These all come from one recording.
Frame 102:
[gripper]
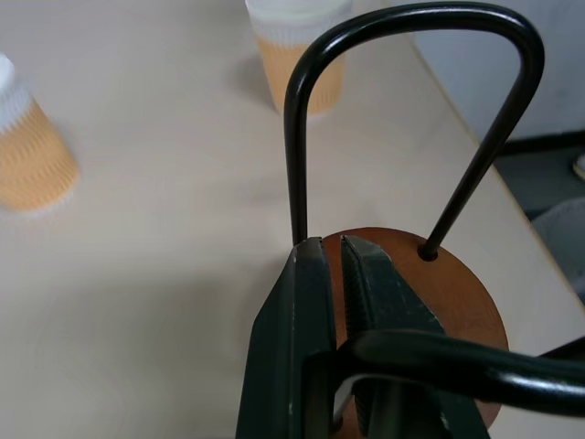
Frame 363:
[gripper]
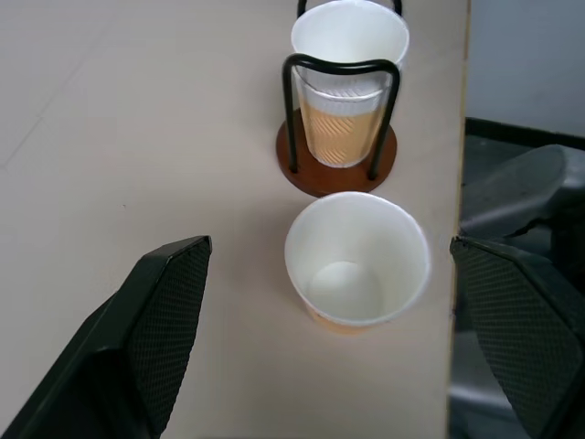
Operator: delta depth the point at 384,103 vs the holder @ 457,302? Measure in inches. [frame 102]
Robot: It's 5.1 inches deeper.
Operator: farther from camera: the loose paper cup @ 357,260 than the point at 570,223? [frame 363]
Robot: No
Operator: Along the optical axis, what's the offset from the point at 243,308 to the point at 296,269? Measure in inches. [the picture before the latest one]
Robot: Something like -4.8 inches.
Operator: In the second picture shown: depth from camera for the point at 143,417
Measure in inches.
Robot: 2.6 inches.
